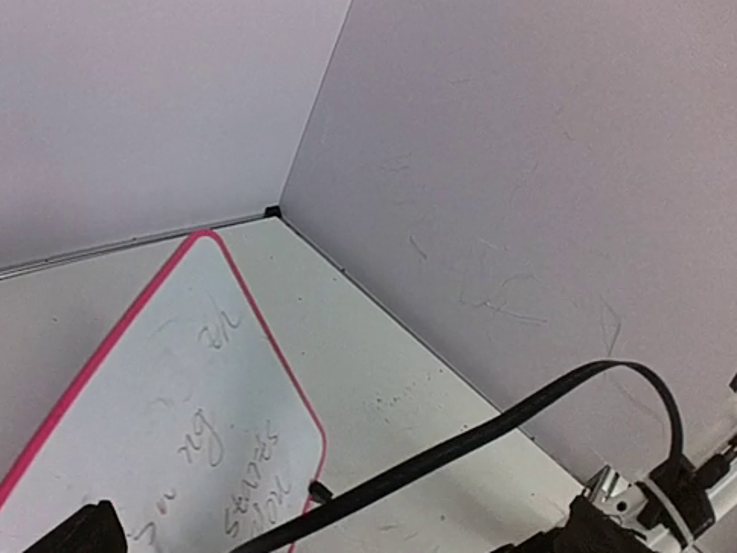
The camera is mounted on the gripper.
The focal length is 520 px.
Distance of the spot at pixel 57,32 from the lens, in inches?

18.9 in

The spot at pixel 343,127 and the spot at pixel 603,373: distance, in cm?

57.4 cm

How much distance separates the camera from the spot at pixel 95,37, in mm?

521 mm

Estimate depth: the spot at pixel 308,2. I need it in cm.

73.4 cm

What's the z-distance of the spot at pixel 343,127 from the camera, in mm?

866 mm

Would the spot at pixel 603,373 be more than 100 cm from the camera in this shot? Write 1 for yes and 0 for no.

0

